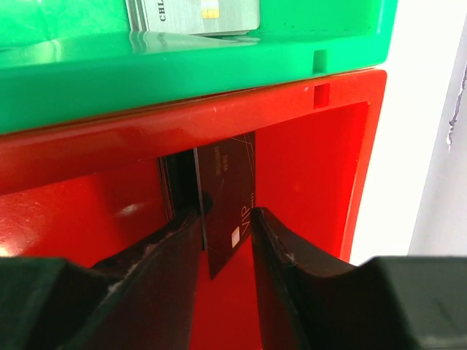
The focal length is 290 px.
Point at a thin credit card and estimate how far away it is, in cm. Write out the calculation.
Pixel: (203, 17)
Opposite edges: (129, 17), (258, 17)
Apparent span = 258 - 129 = 129 px
True span: about 5.6 cm
Depth = focal length * true span / apparent span = 290 * 5.6 / 129 = 12.6 cm
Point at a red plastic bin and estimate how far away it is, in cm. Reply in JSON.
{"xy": [96, 203], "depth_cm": 13.7}
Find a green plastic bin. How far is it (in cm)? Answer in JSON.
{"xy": [74, 63], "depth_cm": 5.1}
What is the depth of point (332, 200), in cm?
12.7
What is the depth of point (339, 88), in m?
0.089
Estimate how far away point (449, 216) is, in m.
0.393
